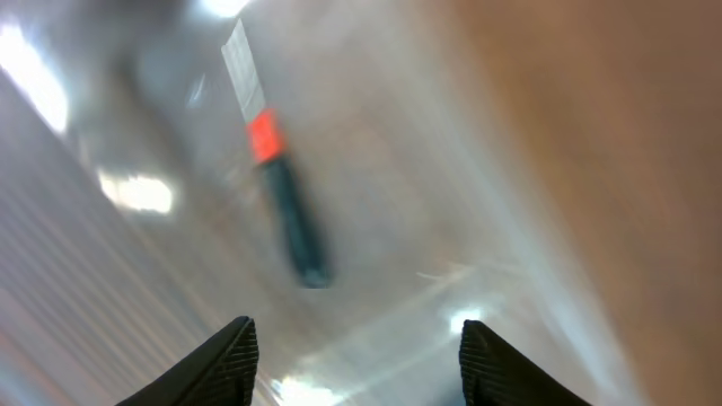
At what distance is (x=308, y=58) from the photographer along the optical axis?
0.681 ft

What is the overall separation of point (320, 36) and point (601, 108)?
0.172m

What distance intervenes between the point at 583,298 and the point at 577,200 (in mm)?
67

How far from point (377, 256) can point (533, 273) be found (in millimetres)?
102

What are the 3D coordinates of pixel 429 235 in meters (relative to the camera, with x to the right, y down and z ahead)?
(0.045, 0.021, 0.228)

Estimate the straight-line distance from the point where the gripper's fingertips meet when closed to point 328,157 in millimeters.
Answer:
138

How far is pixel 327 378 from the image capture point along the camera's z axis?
242mm

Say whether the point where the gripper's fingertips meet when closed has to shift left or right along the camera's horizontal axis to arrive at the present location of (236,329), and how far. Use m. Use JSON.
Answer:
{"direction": "left", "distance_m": 0.027}

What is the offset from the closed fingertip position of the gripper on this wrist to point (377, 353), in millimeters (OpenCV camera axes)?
(13, 65, 146)

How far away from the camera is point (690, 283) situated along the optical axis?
240 millimetres

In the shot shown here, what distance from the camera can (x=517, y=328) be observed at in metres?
0.241

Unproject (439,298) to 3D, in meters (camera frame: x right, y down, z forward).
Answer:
(0.053, 0.062, 0.235)

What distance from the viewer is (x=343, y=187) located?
0.221m

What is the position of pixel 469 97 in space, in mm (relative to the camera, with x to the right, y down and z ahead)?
(66, -61, 214)

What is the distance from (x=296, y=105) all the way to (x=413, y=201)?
0.090 meters

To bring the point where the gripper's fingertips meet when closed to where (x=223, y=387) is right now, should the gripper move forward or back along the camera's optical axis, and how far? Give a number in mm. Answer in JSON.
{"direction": "back", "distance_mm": 21}

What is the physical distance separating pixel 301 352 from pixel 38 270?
170 mm

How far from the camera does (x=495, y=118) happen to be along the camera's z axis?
0.712 feet

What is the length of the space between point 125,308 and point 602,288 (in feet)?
1.010

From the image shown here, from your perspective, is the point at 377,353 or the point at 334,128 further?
the point at 377,353

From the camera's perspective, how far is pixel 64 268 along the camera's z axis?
22.3 cm

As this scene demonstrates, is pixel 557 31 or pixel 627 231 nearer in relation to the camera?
pixel 557 31

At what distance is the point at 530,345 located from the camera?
0.799ft

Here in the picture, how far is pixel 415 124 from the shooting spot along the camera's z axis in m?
0.216
